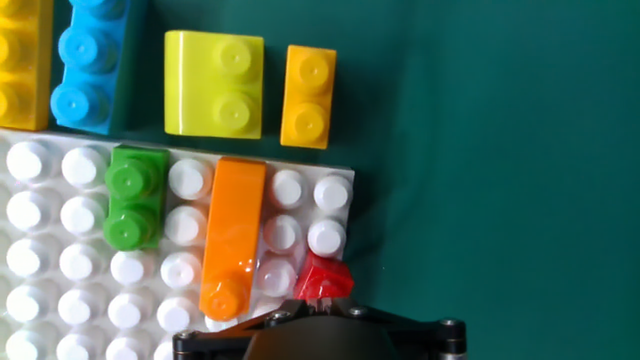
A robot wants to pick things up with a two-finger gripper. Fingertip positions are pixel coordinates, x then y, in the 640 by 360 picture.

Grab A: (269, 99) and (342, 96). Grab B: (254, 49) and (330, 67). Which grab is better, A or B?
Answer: A

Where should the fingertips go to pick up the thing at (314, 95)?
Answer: [[267, 94], [344, 103]]

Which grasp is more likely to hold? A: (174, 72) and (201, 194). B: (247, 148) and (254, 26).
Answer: B

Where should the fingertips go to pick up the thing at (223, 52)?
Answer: [[154, 84], [273, 87]]

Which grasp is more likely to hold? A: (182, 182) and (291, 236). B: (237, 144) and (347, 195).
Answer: A

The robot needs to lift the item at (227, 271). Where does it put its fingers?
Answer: [[192, 229], [276, 239]]

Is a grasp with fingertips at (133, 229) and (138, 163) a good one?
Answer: No

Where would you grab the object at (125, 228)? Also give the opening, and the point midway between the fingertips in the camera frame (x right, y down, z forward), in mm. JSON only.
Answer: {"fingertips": [[96, 194], [175, 202]], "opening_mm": 50, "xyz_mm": [-122, 8, 293]}

